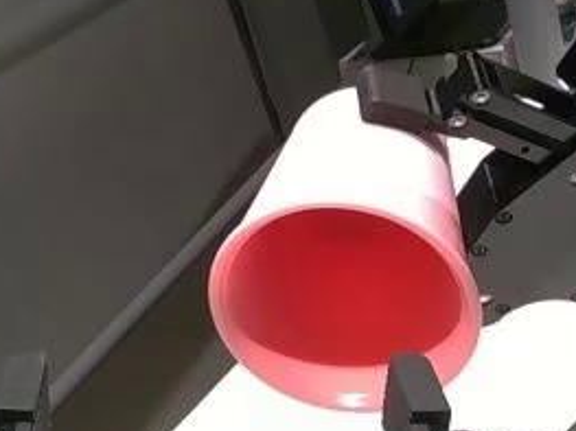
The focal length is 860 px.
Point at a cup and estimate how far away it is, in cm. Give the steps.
Pixel: (342, 272)
Endpoints: (290, 392), (441, 143)
Size in the image = √((441 - 290)² + (392 - 143)²) = 291 px
True size ≈ 8.4 cm
Distance from the camera = focal length · true size / size in the image = 860 · 8.4 / 291 = 24.8 cm
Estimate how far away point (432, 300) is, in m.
0.239
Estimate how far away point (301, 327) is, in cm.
25.2
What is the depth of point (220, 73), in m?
1.480
